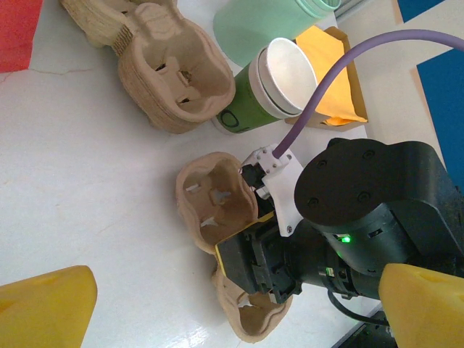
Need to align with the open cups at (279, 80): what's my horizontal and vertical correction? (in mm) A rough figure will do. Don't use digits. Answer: forty-eight millimetres to the right, twenty-eight millimetres up
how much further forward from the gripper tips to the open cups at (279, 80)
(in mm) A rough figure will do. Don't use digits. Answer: two hundred fifty-eight millimetres
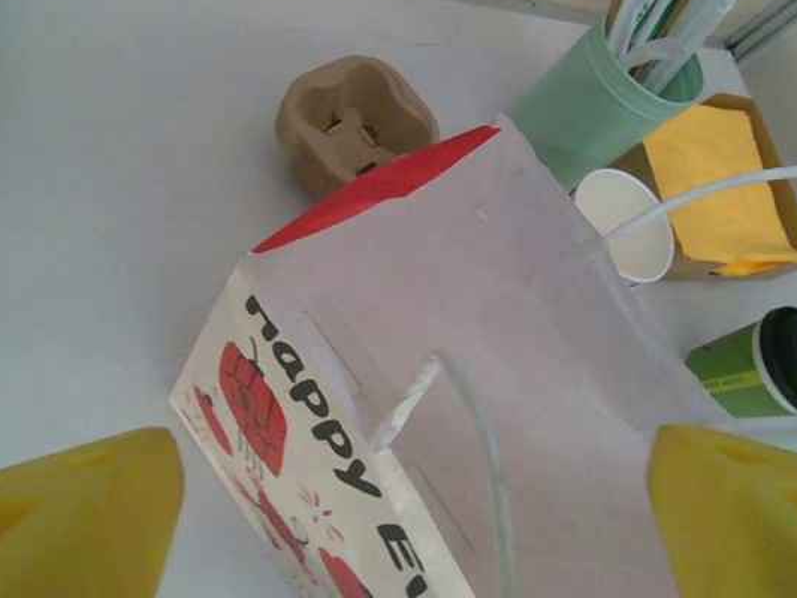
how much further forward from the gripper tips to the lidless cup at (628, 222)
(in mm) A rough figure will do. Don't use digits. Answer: three hundred seven millimetres
